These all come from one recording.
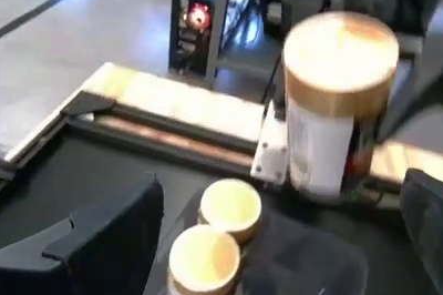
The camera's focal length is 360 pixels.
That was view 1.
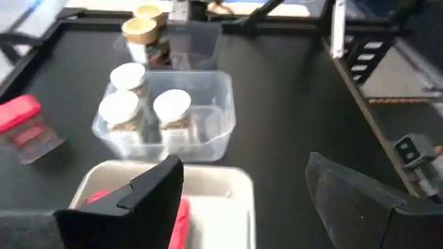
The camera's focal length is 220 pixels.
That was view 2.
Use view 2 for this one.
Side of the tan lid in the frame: left.
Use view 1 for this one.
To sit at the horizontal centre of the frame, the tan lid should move left.
